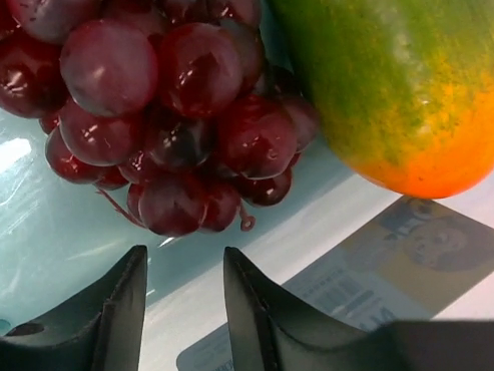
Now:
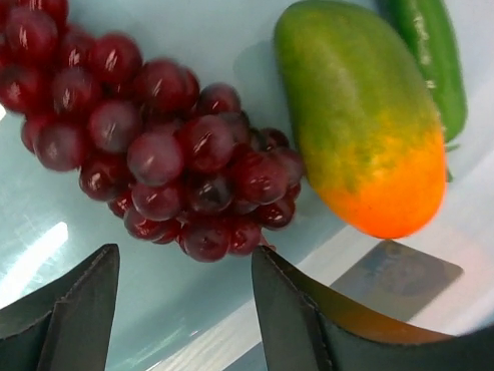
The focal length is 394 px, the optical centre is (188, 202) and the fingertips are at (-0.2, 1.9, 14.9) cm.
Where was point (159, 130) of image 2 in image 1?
[126, 22]
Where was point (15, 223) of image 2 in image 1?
out of view
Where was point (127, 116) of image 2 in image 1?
out of view
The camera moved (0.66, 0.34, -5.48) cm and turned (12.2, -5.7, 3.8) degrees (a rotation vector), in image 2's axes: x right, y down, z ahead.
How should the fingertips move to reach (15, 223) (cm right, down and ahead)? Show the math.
In image 1: out of view, so can't triangulate
Depth ≈ 19.9 cm
Right of the camera = (x − centre x) × depth ÷ focal length = (15 − 188) × 19.9 ÷ 394 = -8.7 cm
Down from the camera = (y − centre y) × depth ÷ focal length = (223 − 202) × 19.9 ÷ 394 = 1.1 cm
From the fingertips = (right, down, depth) − fingertips = (-8.7, 1.1, 19.9) − (-0.2, 1.9, 14.9) = (-8.5, -0.8, 5.0) cm
Between the fingers? no
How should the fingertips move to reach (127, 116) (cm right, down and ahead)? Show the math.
In image 1: out of view, so can't triangulate
Depth ≈ 14.2 cm
Right of the camera = (x − centre x) × depth ÷ focal length = (127 − 188) × 14.2 ÷ 394 = -2.2 cm
Down from the camera = (y − centre y) × depth ÷ focal length = (116 − 202) × 14.2 ÷ 394 = -3.1 cm
From the fingertips = (right, down, depth) − fingertips = (-2.2, -3.1, 14.2) − (-0.2, 1.9, 14.9) = (-2.0, -5.0, -0.7) cm
Between the fingers? no
